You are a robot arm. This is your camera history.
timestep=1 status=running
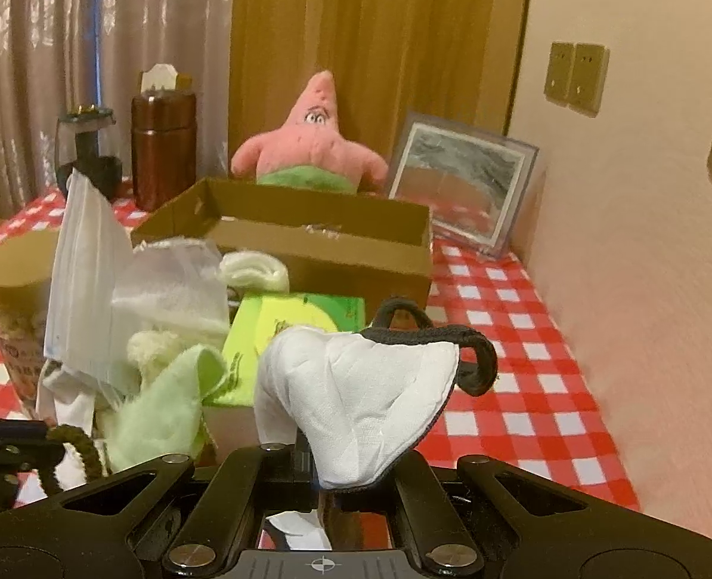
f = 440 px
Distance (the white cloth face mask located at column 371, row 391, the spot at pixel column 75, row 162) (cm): 78.6
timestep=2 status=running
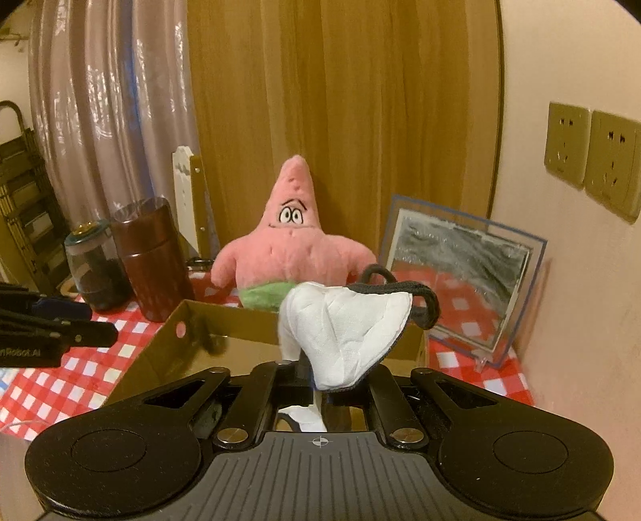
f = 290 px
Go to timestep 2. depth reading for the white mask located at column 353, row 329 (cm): 8.5
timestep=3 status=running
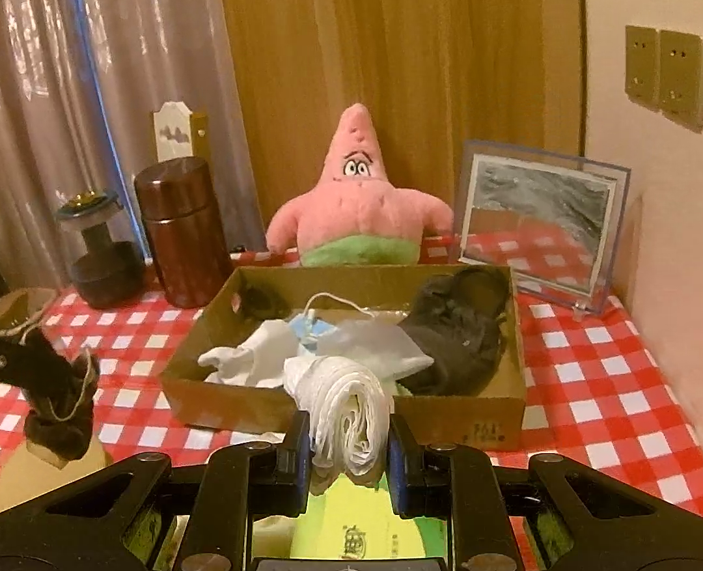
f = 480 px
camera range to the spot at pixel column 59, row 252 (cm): 183.8
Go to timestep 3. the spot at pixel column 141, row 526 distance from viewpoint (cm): 6.4
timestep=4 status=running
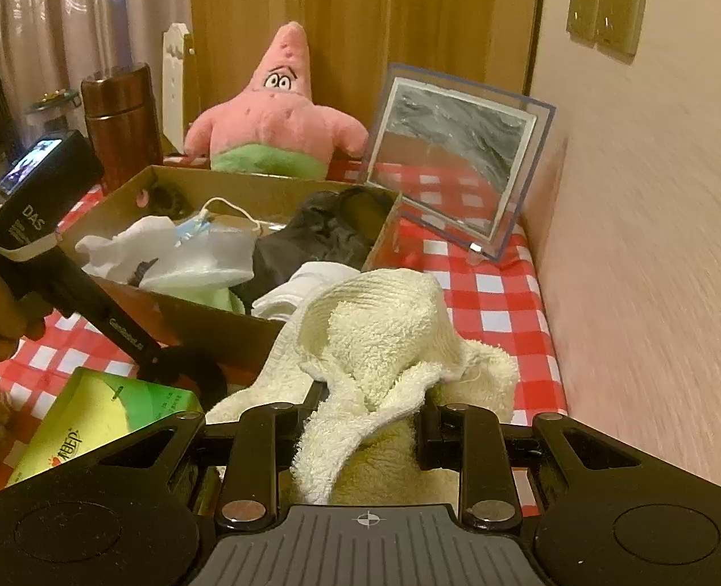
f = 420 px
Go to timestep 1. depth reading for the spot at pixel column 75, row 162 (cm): 64.8
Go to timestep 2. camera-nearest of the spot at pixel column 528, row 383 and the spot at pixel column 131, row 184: spot at pixel column 528, row 383
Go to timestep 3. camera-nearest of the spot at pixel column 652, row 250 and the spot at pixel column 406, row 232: spot at pixel column 652, row 250
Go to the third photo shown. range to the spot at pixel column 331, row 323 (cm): 58.5
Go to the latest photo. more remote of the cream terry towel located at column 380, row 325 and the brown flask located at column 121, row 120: brown flask
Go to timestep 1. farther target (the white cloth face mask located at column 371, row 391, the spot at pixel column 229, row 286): spot at pixel column 229, row 286
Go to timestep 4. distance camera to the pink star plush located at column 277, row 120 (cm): 47.1
